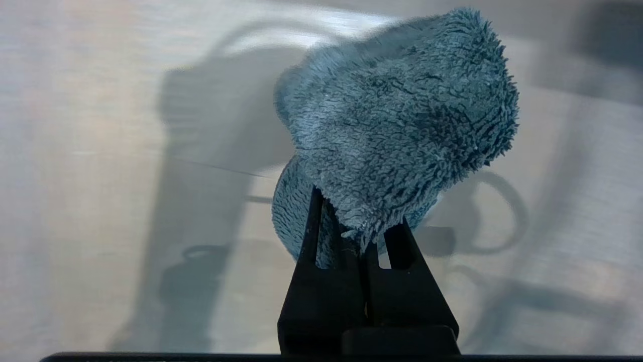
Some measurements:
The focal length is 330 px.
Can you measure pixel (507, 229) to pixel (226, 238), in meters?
0.263
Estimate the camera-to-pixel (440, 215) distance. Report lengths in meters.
0.290
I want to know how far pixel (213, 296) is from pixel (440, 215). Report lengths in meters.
0.253
